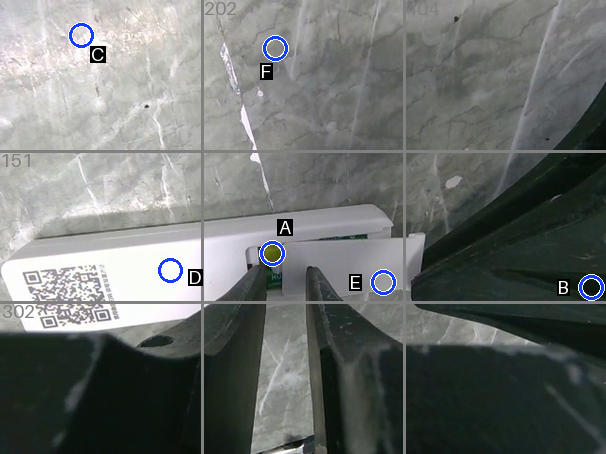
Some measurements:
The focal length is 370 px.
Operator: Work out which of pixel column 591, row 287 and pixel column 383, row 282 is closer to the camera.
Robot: Pixel column 591, row 287
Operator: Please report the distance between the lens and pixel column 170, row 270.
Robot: 5.6 in
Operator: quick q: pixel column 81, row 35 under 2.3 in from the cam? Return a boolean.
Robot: False
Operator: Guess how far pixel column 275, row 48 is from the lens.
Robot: 5.5 in
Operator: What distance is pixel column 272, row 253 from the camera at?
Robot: 5.8 in
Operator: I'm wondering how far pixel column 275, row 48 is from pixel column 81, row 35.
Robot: 2.6 in
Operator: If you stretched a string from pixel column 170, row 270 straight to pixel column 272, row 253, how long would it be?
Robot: 1.6 in
